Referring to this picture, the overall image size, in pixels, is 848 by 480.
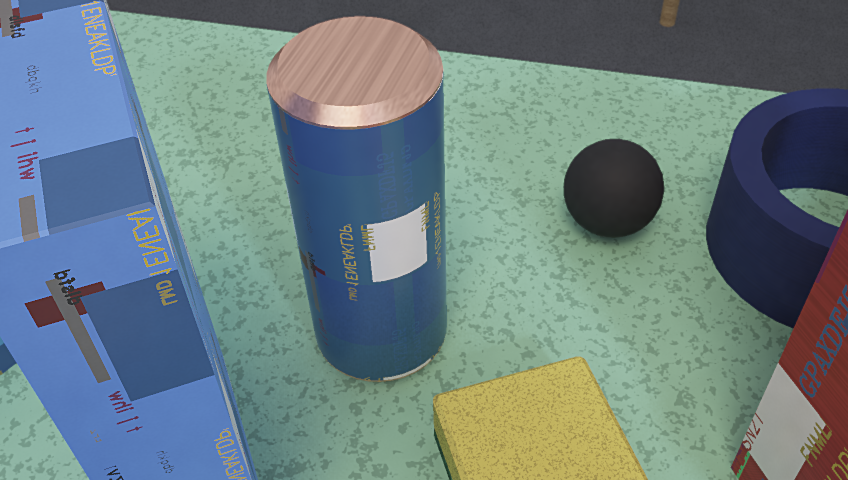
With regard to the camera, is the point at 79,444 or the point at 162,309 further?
the point at 79,444

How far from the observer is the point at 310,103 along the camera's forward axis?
250 mm

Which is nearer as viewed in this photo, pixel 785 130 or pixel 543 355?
pixel 543 355

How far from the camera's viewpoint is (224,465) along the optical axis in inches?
9.19

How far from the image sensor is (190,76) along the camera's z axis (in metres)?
0.484

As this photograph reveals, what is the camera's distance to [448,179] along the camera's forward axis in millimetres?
422

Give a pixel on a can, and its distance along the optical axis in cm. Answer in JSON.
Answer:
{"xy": [366, 190], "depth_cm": 26.6}

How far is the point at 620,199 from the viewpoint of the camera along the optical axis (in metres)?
0.364

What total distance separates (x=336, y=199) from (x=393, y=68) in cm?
4.3

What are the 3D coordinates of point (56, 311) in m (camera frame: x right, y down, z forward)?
(-0.072, 0.014, 0.175)

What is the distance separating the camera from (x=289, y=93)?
0.254m

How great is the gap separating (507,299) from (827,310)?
152mm

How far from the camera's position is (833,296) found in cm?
23.5

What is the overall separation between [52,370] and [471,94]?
0.316m

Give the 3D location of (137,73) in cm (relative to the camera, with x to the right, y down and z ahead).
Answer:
(-15.7, -9.1, 48.7)

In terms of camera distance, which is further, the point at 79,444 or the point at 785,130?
the point at 785,130

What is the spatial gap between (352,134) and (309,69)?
26mm

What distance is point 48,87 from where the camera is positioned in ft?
0.626
